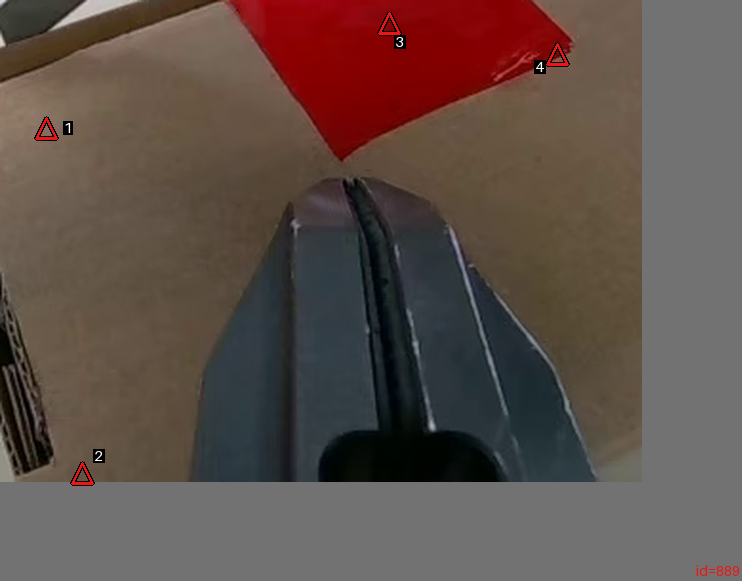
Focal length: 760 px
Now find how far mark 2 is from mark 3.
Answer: 0.087 m.
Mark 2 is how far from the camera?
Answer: 0.088 m.
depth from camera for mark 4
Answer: 0.124 m.
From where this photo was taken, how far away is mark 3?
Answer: 0.130 m.
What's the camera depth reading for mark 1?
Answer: 0.116 m.
